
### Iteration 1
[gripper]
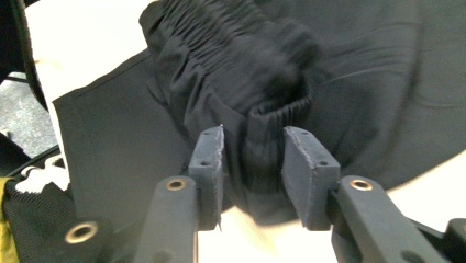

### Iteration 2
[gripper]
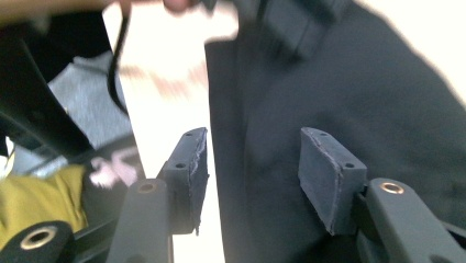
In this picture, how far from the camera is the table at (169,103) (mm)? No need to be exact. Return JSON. {"value_mm": 260}
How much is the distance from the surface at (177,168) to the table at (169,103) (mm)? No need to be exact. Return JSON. {"value_mm": 199}
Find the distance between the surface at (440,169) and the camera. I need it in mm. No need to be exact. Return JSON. {"value_mm": 164}
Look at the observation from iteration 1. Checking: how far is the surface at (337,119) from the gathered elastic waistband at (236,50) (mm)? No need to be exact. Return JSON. {"value_mm": 84}
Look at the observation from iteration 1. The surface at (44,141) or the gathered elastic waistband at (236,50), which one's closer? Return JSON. {"value": "gathered elastic waistband at (236,50)"}
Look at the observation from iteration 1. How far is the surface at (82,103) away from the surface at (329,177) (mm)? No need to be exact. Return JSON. {"value_mm": 255}
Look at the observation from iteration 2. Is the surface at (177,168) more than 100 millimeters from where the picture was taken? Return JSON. {"value": false}
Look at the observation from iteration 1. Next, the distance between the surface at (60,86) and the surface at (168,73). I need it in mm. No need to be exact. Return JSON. {"value_mm": 171}
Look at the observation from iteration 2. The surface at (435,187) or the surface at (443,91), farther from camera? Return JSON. {"value": "surface at (443,91)"}
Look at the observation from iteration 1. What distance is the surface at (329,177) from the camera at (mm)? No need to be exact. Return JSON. {"value_mm": 71}
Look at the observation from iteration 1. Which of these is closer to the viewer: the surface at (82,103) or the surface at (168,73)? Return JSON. {"value": "surface at (168,73)"}
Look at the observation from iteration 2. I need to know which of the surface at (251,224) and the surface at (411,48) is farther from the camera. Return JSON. {"value": "surface at (411,48)"}
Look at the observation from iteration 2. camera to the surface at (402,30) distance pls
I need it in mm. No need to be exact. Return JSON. {"value_mm": 239}
